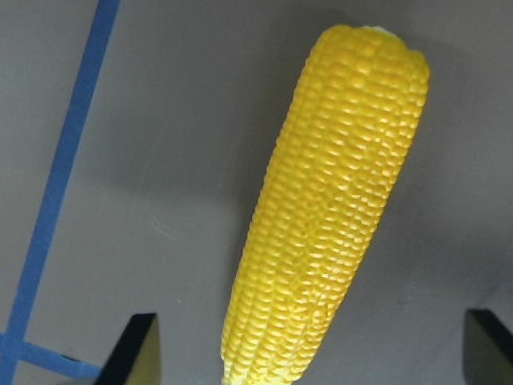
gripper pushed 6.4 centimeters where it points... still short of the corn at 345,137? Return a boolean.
false
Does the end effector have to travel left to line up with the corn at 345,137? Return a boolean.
false
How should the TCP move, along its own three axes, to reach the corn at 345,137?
right by 1.6 centimeters, up by 5.7 centimeters, forward by 3.2 centimeters
